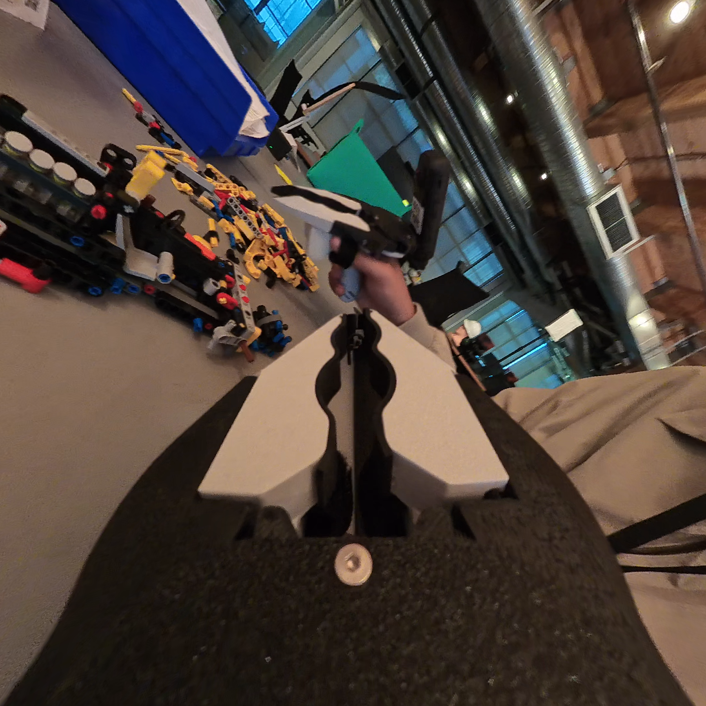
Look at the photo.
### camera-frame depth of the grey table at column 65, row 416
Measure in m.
0.128 m

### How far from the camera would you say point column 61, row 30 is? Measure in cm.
30.8 cm

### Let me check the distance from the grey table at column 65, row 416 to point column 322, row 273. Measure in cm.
48.7 cm

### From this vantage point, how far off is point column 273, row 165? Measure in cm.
83.3 cm

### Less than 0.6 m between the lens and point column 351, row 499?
yes

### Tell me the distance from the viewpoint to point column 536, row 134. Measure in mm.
3181 mm

